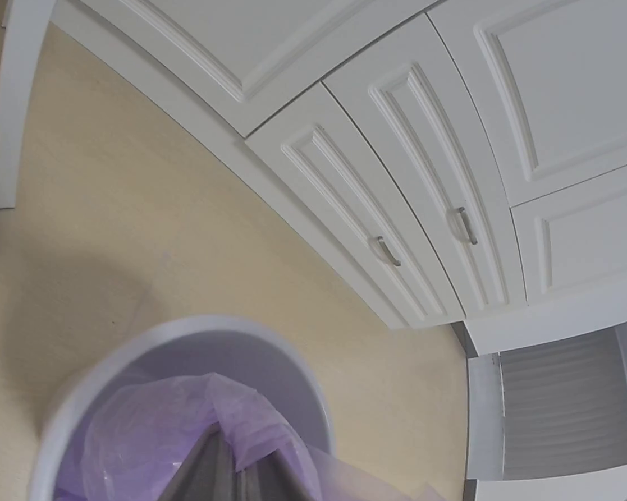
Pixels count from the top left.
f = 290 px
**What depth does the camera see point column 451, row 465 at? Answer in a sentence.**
It's roughly 139.6 centimetres from the lens.

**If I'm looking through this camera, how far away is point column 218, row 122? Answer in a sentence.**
That's 50.9 centimetres.

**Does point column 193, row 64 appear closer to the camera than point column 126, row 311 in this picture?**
no

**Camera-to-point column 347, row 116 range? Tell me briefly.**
Estimated at 47.4 centimetres.

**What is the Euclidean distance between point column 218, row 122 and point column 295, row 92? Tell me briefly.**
Somewhere around 16.1 centimetres.

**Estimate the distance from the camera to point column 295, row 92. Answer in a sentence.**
Its depth is about 45.0 centimetres.

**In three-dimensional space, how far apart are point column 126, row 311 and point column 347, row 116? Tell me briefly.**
Somewhere around 45.4 centimetres.

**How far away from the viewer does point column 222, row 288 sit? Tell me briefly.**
47.7 centimetres or so.

